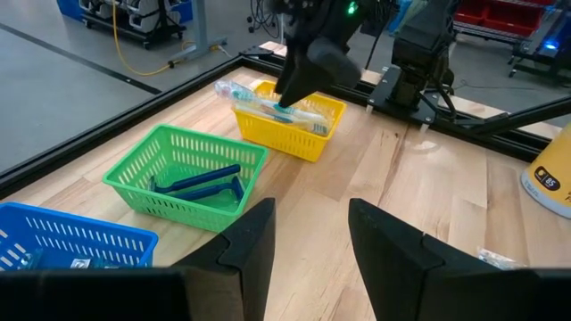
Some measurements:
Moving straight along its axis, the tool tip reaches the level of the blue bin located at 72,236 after 0.133 m.
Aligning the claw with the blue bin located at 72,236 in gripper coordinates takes 0.214 m to the left and 0.102 m down.
